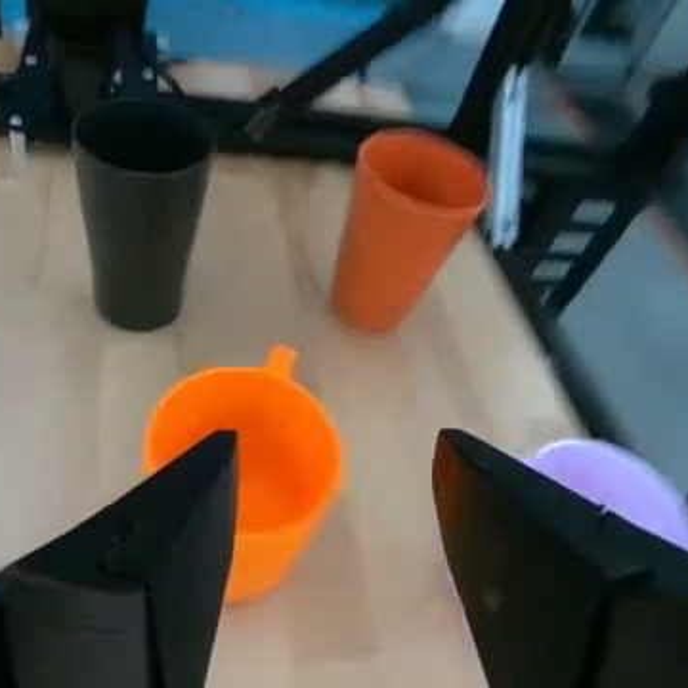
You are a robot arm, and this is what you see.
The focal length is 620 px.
[request] Scanning upward from the bottom edge of the image, which of the orange mug @ 247,400 or the cup @ 140,140 do you hit last?
[reply] The cup.
[request] If you're looking at the cup @ 140,140 in the image and want to look at the orange mug @ 247,400 next, which way do you shift your gaze, left or right?
[reply] Right.
[request] Which side edge, right or left, could the cup @ 140,140 reach with the shorter sideways trip?
[reply] Left.
